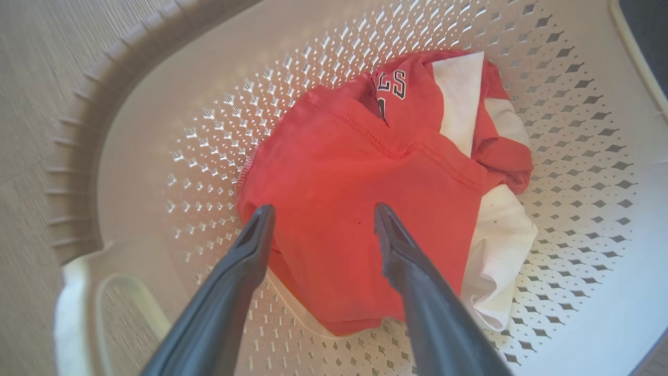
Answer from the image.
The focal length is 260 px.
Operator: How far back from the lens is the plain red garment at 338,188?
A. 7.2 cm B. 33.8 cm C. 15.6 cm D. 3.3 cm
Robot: C
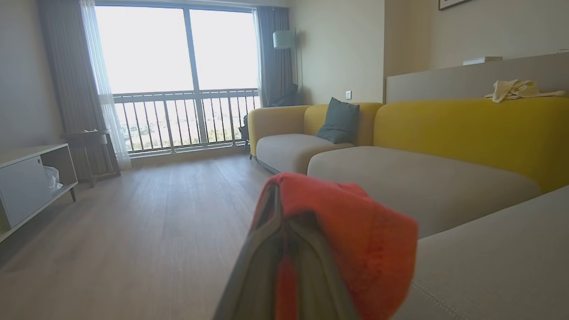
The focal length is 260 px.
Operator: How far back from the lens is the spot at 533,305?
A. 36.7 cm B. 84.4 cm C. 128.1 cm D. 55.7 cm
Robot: A
